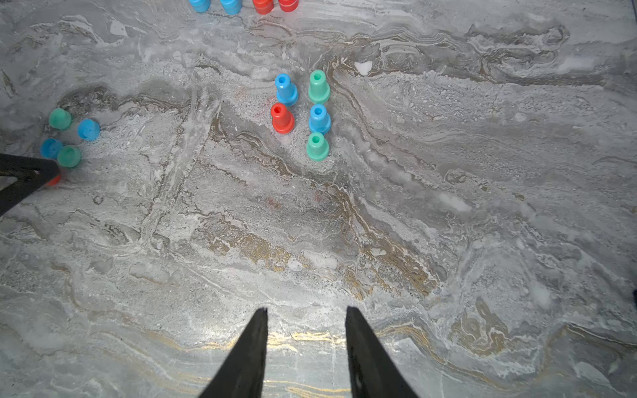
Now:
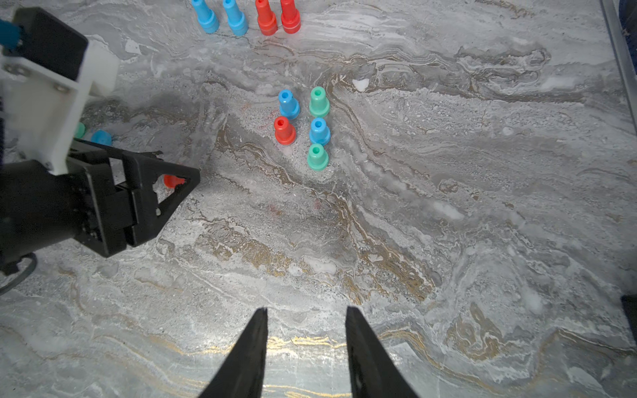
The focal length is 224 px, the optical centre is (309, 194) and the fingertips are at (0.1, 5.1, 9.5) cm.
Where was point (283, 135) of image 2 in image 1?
[280, 123]
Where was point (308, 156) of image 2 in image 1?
[308, 145]
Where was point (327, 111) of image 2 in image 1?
[327, 97]
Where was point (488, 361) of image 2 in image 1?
[493, 356]
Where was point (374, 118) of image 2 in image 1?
[377, 104]
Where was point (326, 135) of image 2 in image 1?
[326, 122]
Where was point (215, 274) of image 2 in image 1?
[212, 269]
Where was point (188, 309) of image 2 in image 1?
[185, 305]
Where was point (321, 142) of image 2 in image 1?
[321, 131]
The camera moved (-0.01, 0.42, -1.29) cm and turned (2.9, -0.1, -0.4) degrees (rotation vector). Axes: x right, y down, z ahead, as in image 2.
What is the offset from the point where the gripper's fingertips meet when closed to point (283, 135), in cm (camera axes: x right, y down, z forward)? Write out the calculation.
Same point in image 1: (280, 123)
Lens distortion: small
Without the rotation = (280, 123) rotated by (-2.9, 0.1, 0.4) degrees = (281, 135)
Parallax in x = 281 − 283 = -2 px, too small to triangulate
Depth by eye ≈ 26.6 cm
Right of the camera ≈ -3.1 cm
Down from the camera ≈ -6.5 cm
From the fingertips = (right, down, depth) − fingertips = (-3.1, -6.5, 26.6) − (0.1, 5.1, 9.5) = (-3.2, -11.6, 17.1) cm
Between the fingers? no
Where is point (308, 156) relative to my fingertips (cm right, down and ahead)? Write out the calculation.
Same point in image 1: (308, 145)
Lens distortion: small
Without the rotation = (308, 145) rotated by (-2.9, 0.1, 0.4) degrees = (309, 157)
Parallax in x = 309 − 308 = 1 px, too small to triangulate
Depth by eye ≈ 26.6 cm
Right of the camera ≈ 0.0 cm
Down from the camera ≈ -4.3 cm
From the fingertips = (right, down, depth) − fingertips = (0.0, -4.3, 26.6) − (0.1, 5.1, 9.5) = (-0.1, -9.4, 17.1) cm
Between the fingers? no
